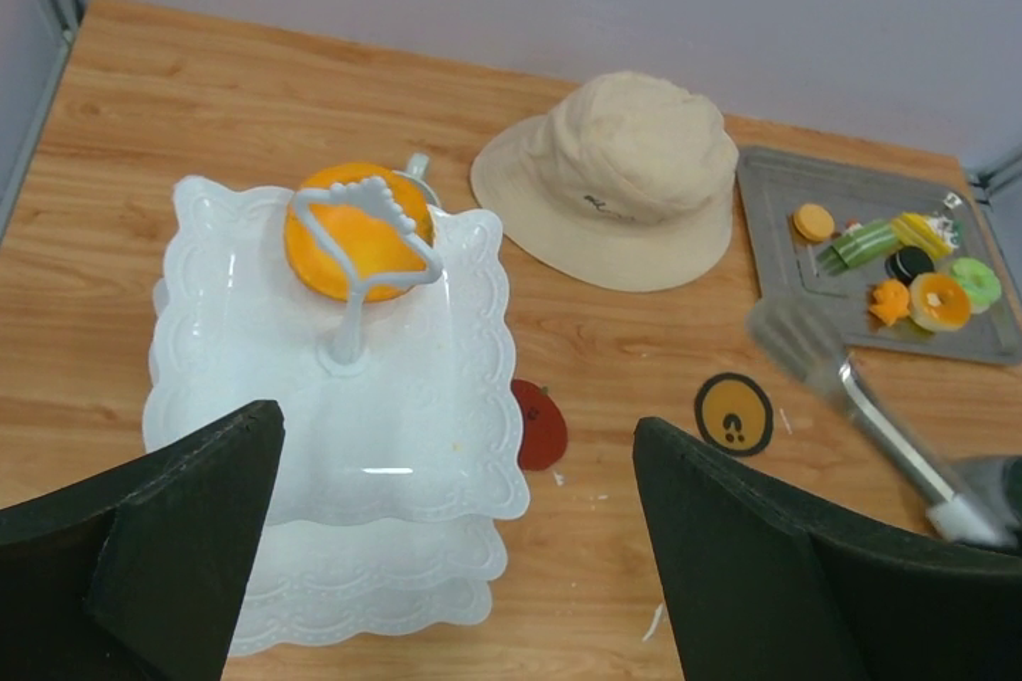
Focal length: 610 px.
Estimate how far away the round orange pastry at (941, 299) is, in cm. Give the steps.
True span ≈ 6.6 cm
Opposite edges: (941, 274), (941, 331)
Span in pixels = 331 - 274 = 57 px
Depth = focal length · true span / span in pixels = 610 · 6.6 / 57 = 70.6 cm
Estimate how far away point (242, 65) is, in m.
0.633
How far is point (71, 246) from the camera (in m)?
0.518
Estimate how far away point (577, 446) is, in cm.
54.5
